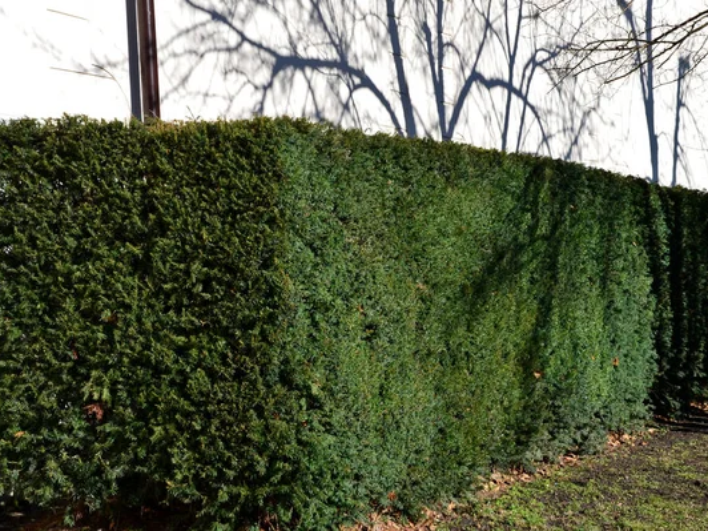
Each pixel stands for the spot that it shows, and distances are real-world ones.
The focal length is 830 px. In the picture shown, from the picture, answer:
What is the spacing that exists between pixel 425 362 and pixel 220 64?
10.7 ft

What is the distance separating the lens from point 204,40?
710 cm

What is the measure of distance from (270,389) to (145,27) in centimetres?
334

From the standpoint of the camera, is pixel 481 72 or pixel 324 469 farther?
pixel 481 72

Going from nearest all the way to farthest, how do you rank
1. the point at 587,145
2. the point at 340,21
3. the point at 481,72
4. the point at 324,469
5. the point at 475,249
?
the point at 324,469, the point at 475,249, the point at 340,21, the point at 481,72, the point at 587,145

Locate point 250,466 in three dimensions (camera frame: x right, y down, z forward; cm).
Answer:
(-60, 116, 481)

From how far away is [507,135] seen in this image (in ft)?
35.7

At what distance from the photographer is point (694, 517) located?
6062mm

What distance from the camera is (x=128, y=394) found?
16.2 feet

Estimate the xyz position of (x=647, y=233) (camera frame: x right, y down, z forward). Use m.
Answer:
(3.21, -0.35, 9.02)

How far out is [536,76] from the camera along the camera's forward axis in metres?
11.5

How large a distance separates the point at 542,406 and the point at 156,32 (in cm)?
445

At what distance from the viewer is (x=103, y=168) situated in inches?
196

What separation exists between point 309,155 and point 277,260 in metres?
0.68

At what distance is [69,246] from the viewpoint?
496cm

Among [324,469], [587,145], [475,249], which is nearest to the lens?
[324,469]

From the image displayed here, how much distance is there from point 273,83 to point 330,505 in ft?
13.6

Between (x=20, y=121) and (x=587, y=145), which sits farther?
(x=587, y=145)

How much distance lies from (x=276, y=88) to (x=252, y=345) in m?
3.65

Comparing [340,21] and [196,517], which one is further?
[340,21]

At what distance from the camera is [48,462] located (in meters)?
4.98

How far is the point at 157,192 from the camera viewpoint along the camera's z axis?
4.90 m

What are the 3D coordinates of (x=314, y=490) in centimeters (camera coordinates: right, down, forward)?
(-23, 132, 487)
